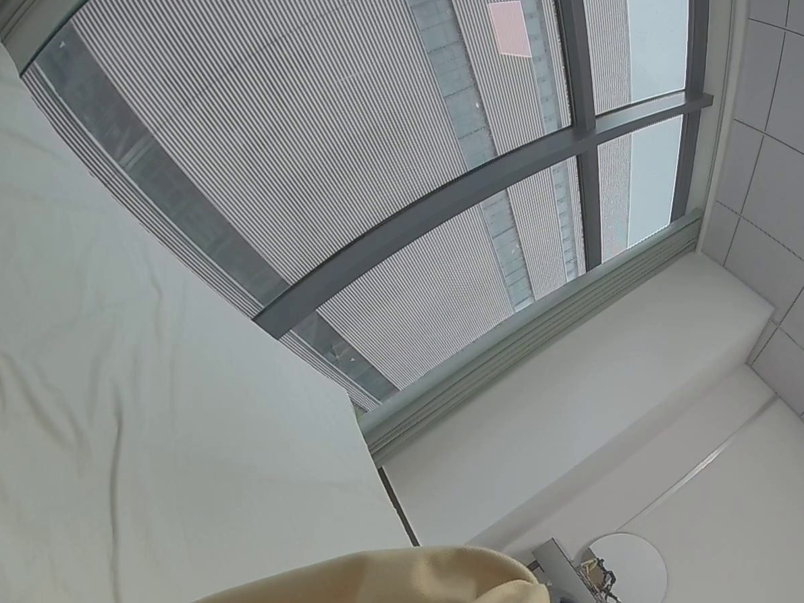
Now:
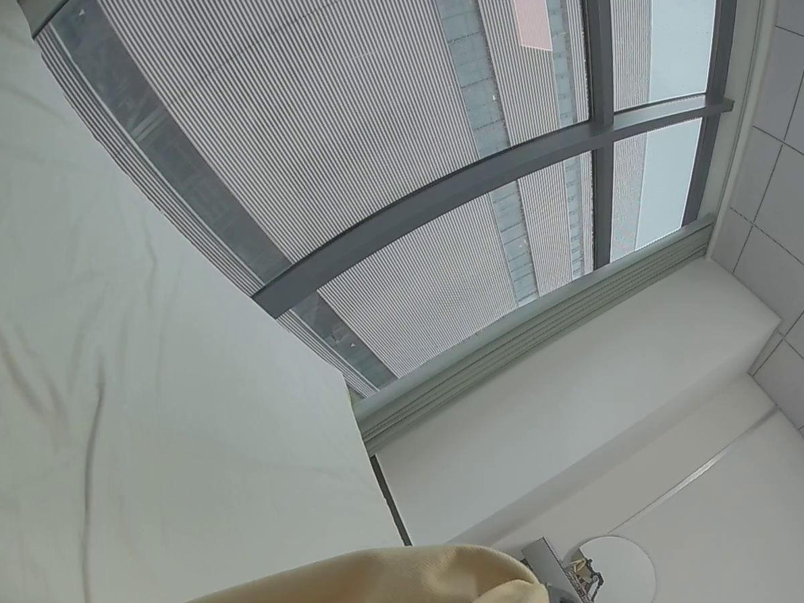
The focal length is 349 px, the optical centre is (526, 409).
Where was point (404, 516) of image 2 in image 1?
[414, 524]
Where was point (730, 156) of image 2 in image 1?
[714, 150]
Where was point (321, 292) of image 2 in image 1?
[320, 311]
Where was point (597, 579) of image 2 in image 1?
[609, 577]
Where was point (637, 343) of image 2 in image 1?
[633, 340]
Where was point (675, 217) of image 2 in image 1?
[663, 213]
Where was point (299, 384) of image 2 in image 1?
[305, 401]
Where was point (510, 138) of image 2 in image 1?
[496, 147]
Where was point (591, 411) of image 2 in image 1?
[592, 411]
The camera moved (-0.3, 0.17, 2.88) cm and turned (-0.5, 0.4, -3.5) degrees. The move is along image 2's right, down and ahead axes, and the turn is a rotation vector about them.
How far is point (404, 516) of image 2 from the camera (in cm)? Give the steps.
Match in image 1: (414, 524)
Lens distortion: small
With the camera's turn undone = (414, 524) rotated by (0.5, -0.4, 3.5) degrees = (405, 514)
Disparity in y = 514 - 516 = -2 px, too small to triangulate
Estimated depth ≈ 197.0 cm
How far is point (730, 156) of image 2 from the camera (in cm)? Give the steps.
Match in image 1: (714, 150)
Lens distortion: too large to triangulate
Estimated depth ≈ 167.7 cm
